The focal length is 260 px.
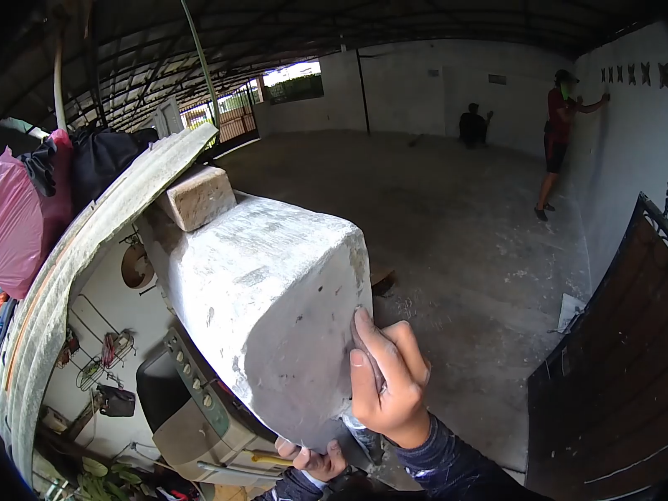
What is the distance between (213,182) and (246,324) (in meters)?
0.14

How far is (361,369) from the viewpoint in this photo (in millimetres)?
202

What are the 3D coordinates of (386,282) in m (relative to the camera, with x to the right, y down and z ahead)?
(0.403, 0.242, 1.928)

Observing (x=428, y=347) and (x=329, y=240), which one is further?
(x=428, y=347)

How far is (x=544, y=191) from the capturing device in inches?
84.35

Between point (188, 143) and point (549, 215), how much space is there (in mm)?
3387

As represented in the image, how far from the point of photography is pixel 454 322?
61.22 inches

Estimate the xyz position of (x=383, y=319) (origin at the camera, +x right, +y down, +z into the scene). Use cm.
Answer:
(33.3, 47.2, 168.6)

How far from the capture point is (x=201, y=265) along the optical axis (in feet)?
0.56

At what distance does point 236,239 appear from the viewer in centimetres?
18.4

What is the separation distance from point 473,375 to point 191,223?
1.71 m

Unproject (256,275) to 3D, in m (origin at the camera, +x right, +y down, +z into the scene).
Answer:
(-0.046, 0.015, 0.147)

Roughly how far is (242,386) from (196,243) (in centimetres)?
12.3

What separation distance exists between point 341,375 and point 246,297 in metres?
0.15

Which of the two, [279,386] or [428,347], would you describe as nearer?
[279,386]

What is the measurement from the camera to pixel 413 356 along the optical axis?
204 mm

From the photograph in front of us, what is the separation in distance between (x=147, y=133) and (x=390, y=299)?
1723 millimetres

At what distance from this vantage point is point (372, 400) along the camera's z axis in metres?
0.20

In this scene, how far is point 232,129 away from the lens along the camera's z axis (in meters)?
7.03

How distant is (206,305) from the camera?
146mm
